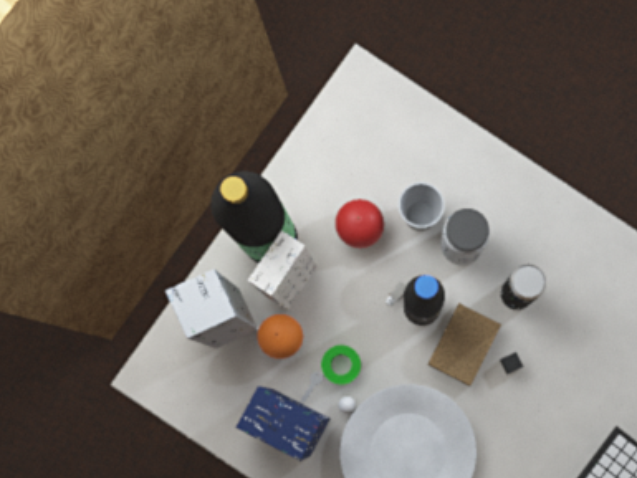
Along the camera's viewing axis, the box near (210, 310) is 122 cm out.
From the lens, the point at (449, 250) is about 132 cm away.
The photo places the can near (523, 286) at a depth of 125 cm.
